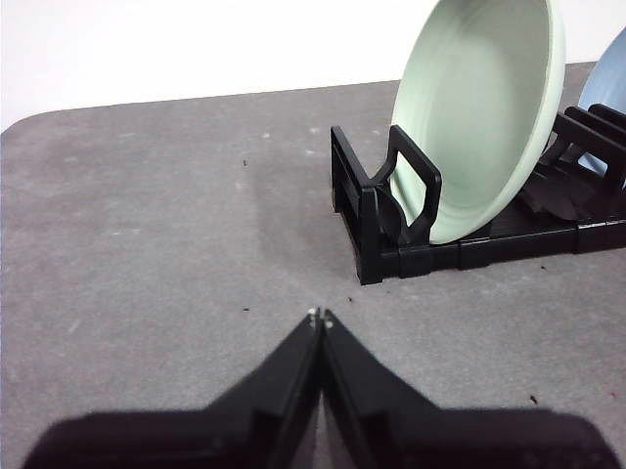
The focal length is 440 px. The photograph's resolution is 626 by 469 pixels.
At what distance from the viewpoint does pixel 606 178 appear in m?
0.331

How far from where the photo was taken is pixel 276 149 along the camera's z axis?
535 millimetres

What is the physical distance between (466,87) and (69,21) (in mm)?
601

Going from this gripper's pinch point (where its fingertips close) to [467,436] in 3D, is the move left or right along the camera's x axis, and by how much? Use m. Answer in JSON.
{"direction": "right", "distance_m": 0.017}

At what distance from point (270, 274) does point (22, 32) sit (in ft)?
1.969

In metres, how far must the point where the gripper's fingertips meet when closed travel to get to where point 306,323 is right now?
0.016

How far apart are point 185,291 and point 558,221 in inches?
11.52

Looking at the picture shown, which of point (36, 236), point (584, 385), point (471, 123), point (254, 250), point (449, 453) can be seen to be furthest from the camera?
point (36, 236)

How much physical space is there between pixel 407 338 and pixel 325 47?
22.90 inches

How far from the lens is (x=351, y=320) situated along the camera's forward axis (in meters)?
0.293

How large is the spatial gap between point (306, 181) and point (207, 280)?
0.567 feet

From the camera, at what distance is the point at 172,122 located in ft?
2.057

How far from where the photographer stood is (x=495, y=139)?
1.007 feet

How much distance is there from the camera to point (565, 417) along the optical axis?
5.6cm

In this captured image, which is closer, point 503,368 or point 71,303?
point 503,368

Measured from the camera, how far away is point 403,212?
1.160 ft

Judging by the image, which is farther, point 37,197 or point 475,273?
point 37,197

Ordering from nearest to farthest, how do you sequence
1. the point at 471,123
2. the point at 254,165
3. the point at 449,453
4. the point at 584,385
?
1. the point at 449,453
2. the point at 584,385
3. the point at 471,123
4. the point at 254,165

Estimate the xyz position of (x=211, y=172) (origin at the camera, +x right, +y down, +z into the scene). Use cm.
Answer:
(-12.0, -6.9, 49.0)

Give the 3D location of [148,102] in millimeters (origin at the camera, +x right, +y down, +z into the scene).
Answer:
(-277, -214, 717)

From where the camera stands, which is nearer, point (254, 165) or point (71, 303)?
point (71, 303)

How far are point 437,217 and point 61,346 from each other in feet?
0.889

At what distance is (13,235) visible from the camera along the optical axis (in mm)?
397

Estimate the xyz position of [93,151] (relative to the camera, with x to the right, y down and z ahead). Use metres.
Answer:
(-0.280, -0.103, 0.550)

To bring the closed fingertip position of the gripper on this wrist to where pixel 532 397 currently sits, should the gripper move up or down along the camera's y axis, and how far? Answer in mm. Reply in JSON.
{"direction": "down", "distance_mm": 60}

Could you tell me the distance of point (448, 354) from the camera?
0.266 meters

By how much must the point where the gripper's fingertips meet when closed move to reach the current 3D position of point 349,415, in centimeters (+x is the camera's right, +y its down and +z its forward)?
(0.5, 0.6, -5.2)
